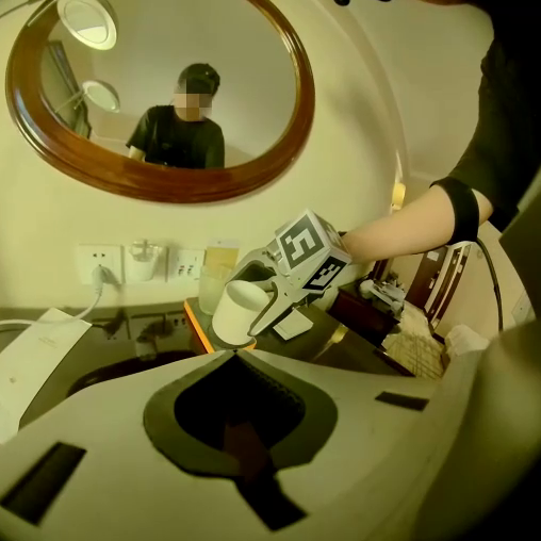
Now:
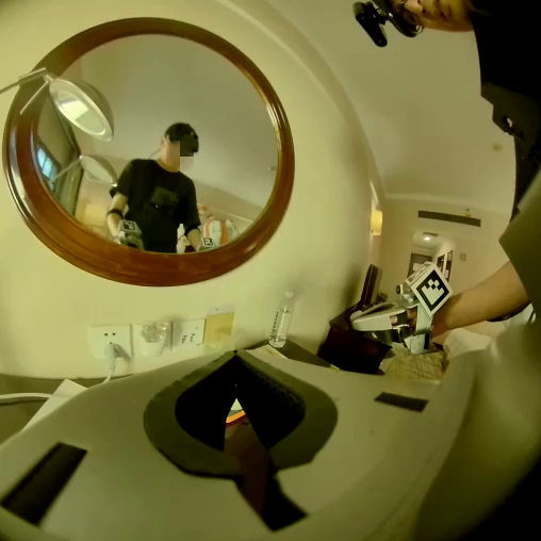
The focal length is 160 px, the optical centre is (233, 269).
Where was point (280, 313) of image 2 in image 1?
hidden
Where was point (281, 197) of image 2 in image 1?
[299, 128]
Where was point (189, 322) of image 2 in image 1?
[187, 250]
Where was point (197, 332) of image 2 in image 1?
[196, 265]
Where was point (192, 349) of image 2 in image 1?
[189, 284]
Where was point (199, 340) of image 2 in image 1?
[197, 274]
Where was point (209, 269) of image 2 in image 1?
[213, 192]
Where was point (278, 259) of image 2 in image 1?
[291, 199]
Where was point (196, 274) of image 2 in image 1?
[198, 194]
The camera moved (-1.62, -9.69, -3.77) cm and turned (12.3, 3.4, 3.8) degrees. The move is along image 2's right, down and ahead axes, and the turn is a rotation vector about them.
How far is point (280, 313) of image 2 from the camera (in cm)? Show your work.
In image 1: hidden, so can't triangulate
Estimated depth ≈ 57.7 cm
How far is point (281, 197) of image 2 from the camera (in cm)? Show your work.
In image 1: (299, 128)
Lens distortion: too large to triangulate
Estimated depth ≈ 50.1 cm
